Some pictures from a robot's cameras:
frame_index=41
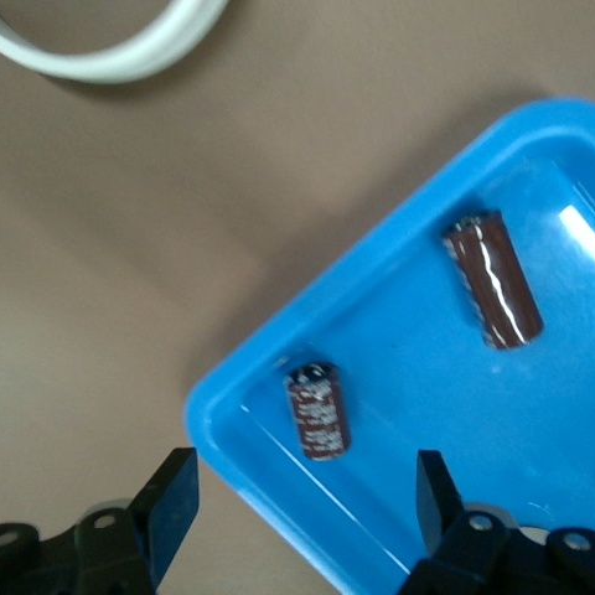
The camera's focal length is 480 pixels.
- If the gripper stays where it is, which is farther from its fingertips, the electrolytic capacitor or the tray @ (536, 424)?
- the tray
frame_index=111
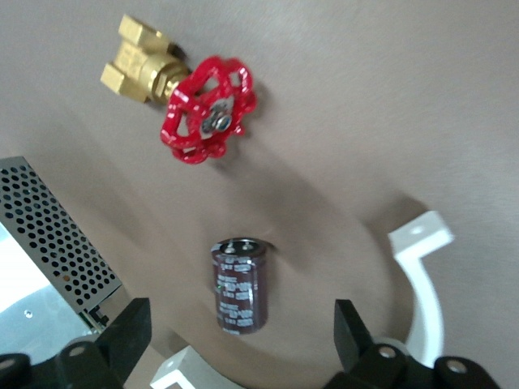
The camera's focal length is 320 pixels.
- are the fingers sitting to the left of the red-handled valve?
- no
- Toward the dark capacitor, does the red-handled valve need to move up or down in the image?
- down
